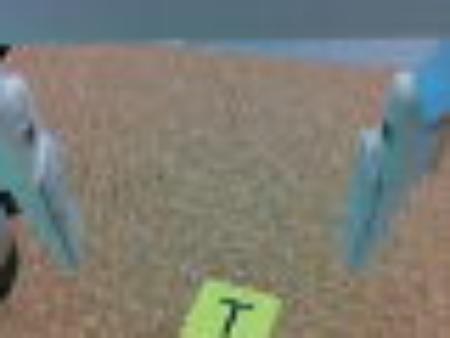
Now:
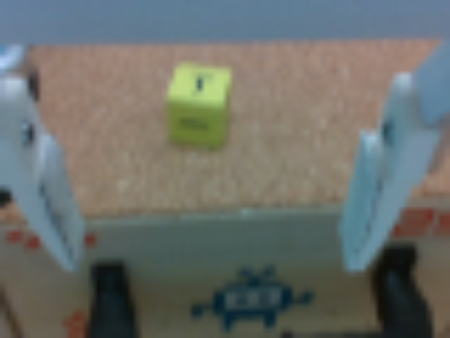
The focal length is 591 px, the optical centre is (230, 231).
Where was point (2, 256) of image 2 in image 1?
out of view
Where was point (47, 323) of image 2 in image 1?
out of view
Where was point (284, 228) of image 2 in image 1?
out of view
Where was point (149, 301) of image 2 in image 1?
out of view
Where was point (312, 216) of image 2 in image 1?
out of view
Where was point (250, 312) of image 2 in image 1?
out of view
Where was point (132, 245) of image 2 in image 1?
out of view
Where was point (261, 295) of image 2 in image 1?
out of view
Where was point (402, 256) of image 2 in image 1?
out of view
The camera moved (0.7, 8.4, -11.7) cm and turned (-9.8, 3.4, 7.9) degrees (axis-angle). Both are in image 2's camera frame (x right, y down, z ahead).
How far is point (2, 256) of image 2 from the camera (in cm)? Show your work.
In image 1: out of view, so can't triangulate
Estimated depth ≈ 34.9 cm
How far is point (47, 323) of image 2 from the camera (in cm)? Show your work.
In image 1: out of view, so can't triangulate
Estimated depth ≈ 41.5 cm
